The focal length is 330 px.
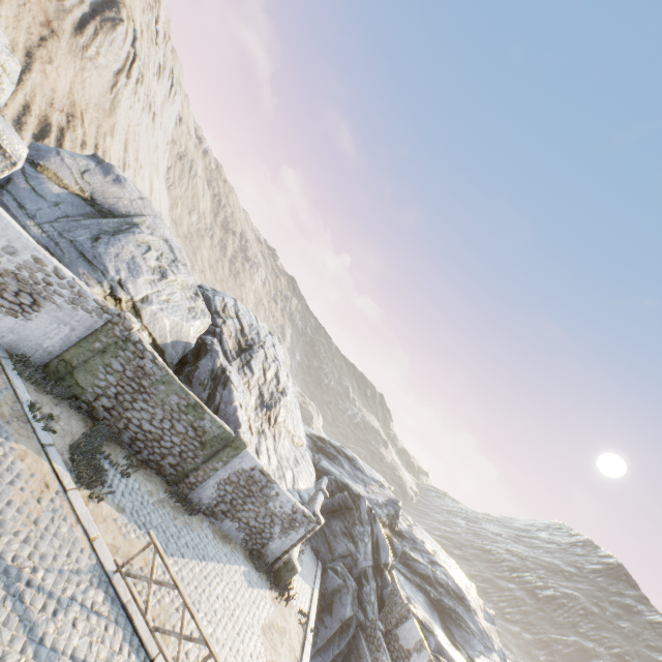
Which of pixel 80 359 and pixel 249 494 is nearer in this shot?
pixel 80 359

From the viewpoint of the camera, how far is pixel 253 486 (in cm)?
1427

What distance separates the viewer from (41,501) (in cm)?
798

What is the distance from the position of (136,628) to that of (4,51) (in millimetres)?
18488

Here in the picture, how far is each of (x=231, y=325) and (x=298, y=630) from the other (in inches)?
623

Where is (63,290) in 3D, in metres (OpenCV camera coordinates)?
(-8.33, -1.27, 10.31)

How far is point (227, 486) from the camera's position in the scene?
13.8 m

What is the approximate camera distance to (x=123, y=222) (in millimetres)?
14531

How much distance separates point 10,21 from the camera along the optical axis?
2070 centimetres

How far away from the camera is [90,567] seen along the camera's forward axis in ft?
26.0

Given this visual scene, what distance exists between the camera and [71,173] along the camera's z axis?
44.0ft

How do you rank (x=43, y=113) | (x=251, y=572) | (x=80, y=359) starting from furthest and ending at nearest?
1. (x=43, y=113)
2. (x=251, y=572)
3. (x=80, y=359)

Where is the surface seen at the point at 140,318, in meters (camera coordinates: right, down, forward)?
(-7.54, -0.51, 13.08)

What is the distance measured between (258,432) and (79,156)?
15.9 meters

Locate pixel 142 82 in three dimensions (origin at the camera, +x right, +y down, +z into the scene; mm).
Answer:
(-19997, -26352, 35062)

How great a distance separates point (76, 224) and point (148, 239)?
3111 mm

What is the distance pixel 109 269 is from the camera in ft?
39.8

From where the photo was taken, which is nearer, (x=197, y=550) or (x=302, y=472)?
(x=197, y=550)

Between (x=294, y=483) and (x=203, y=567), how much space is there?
9.77m

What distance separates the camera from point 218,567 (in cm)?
1225

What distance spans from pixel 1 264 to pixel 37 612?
8.75 meters

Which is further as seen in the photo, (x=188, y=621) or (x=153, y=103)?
(x=153, y=103)

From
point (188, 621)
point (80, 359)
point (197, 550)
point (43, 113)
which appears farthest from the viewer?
point (43, 113)
